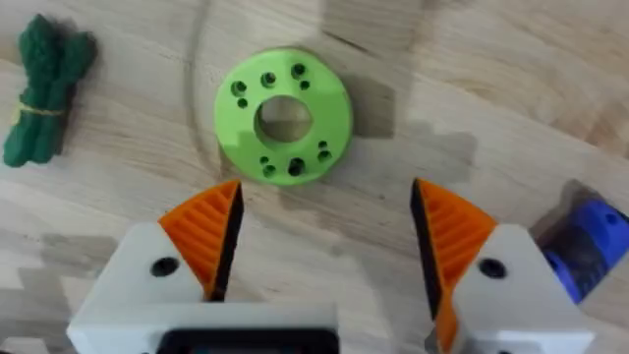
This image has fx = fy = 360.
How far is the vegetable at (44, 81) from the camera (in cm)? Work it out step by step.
Physical size ≈ 9.5 cm
Endpoints: (13, 166), (65, 27)
Apparent size = √((65 − 13)² + (166 − 27)²) = 148 px
Distance from the camera = focal length × physical size / apparent size = 360 × 9.5 / 148 = 23.1 cm
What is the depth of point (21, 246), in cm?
28.9
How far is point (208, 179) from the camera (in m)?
0.27
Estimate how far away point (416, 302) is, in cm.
31.7
